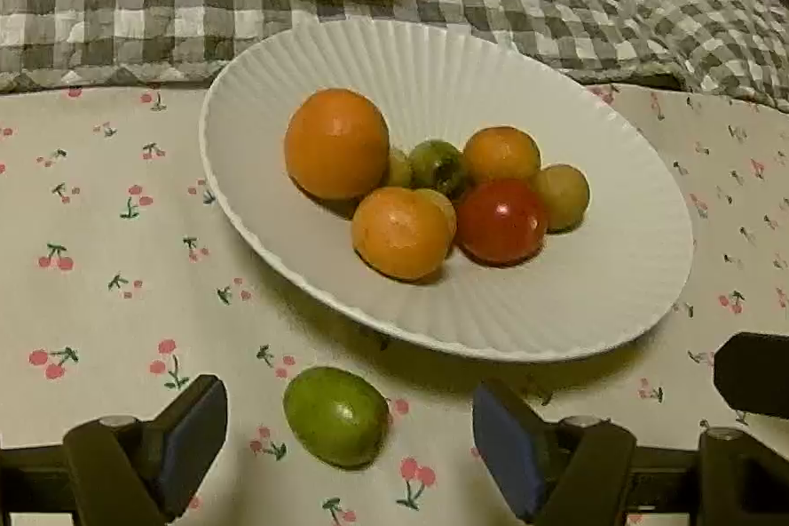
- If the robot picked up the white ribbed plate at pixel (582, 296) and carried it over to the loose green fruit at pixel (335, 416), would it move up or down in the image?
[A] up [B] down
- [B] down
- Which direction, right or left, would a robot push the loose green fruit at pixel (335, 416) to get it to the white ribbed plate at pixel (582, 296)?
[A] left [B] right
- [B] right
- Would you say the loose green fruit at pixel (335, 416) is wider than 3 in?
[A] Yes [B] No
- [B] No
